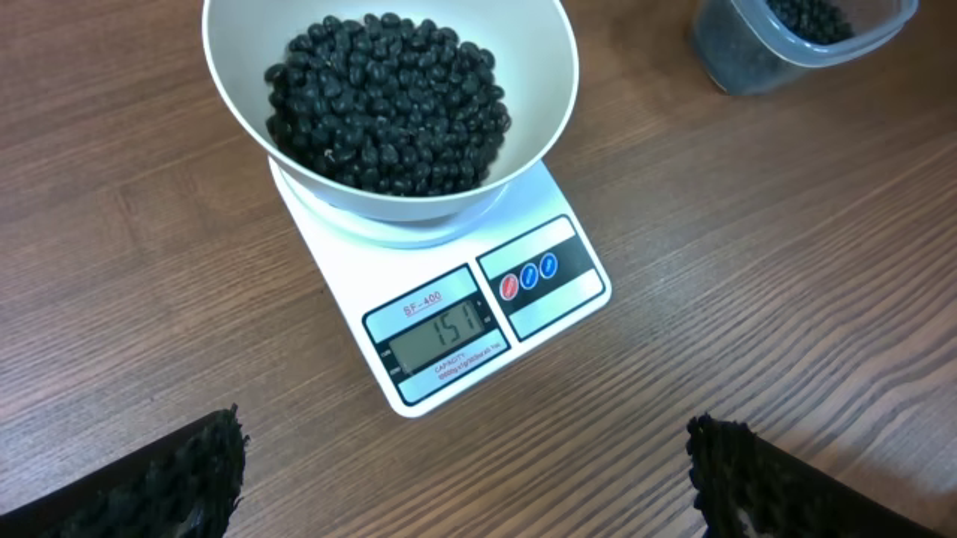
left or right for the scale at (557, 307)
Options: right | left

right

Along the gripper's pointing direction, how far is the fingertip plane from the scale at (557, 307)?
Options: 29.5 inches | 7.1 inches | 14.5 inches

7.1 inches

